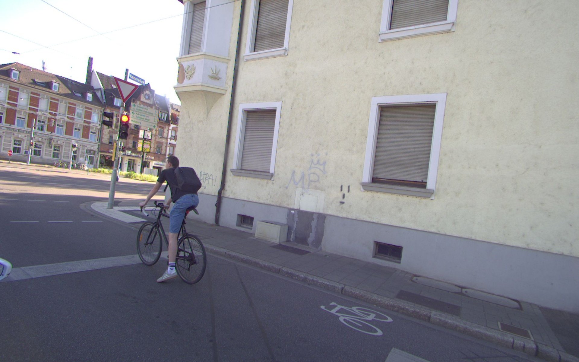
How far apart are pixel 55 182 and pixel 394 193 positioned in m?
19.1

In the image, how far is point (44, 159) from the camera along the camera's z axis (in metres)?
47.8

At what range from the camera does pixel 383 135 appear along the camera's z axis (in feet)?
22.4

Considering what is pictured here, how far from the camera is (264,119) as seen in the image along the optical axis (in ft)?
28.3

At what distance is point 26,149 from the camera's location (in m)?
45.8

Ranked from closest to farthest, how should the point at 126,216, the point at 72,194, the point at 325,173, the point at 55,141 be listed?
the point at 325,173
the point at 126,216
the point at 72,194
the point at 55,141

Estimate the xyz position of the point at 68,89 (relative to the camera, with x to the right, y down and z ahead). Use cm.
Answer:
(-3861, -1670, 5167)

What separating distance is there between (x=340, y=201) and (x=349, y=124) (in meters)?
1.78

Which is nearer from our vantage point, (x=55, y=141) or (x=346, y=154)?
(x=346, y=154)

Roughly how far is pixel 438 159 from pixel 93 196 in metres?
13.8

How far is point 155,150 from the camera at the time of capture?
210 ft

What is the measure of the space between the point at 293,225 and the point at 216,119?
4239 mm

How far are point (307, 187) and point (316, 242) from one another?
136 centimetres

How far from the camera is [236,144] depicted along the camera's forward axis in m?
8.88

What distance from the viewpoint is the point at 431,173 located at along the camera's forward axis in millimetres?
6106

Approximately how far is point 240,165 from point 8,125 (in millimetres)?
53661

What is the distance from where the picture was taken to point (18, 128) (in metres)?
44.9

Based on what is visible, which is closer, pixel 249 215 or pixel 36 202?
pixel 249 215

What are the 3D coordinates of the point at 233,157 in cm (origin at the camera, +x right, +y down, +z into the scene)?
(-173, -90, 894)

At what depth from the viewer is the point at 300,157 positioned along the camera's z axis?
25.3 feet

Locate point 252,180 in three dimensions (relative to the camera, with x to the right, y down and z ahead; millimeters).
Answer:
(-1097, -245, 8530)

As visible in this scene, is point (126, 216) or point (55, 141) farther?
point (55, 141)

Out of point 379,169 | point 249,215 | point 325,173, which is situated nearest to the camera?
point 379,169
